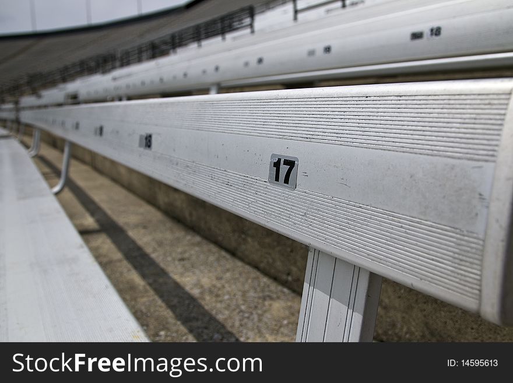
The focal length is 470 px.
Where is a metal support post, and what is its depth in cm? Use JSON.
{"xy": [337, 301], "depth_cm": 67.8}
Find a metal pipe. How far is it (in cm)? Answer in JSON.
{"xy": [64, 169], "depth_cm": 221.6}
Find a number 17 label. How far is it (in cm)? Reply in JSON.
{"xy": [283, 171], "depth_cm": 70.3}
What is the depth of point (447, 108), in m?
0.569
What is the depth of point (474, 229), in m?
0.551
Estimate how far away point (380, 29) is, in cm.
151.3
